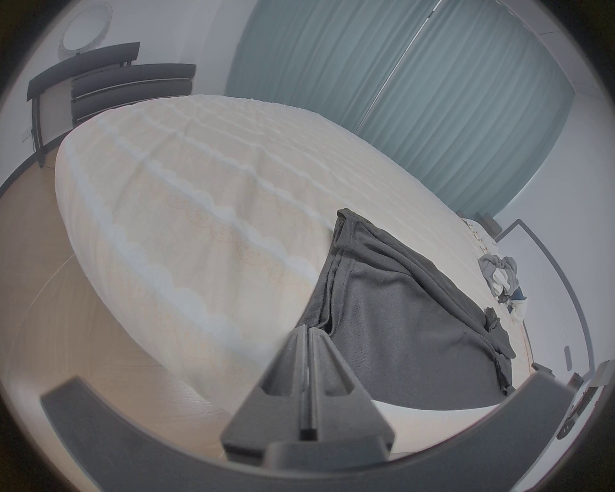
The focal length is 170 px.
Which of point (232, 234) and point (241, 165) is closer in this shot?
point (232, 234)

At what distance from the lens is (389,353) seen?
0.11 meters

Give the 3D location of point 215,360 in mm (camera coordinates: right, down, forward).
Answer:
(-53, 66, 78)

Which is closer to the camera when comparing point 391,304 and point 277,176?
point 391,304

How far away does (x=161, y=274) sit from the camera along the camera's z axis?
0.292 ft

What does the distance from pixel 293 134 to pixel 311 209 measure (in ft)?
1.02

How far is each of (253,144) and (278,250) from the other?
0.718 ft

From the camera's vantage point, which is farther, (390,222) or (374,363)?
(390,222)

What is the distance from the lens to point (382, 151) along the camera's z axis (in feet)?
4.45

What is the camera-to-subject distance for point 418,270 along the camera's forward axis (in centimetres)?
17.8

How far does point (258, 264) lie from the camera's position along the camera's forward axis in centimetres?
12.7

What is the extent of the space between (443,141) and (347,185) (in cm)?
162.2

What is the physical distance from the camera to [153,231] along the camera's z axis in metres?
0.10

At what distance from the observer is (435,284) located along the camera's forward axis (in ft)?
0.59

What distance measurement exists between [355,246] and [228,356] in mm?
139

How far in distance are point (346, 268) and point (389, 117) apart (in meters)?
1.70

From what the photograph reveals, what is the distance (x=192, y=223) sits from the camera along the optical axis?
0.393 ft

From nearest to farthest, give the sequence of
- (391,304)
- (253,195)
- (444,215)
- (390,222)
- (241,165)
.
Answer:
(391,304), (253,195), (241,165), (390,222), (444,215)

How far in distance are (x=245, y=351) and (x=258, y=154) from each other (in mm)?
256

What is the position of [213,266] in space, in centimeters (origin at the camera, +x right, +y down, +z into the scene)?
(-6.7, 1.4, 10.9)

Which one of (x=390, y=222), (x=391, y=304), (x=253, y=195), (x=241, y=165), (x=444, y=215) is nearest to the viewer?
(x=391, y=304)

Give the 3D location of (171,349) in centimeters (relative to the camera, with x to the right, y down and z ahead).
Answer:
(-7.9, 6.0, 7.1)

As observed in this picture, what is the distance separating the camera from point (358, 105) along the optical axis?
119.2 centimetres
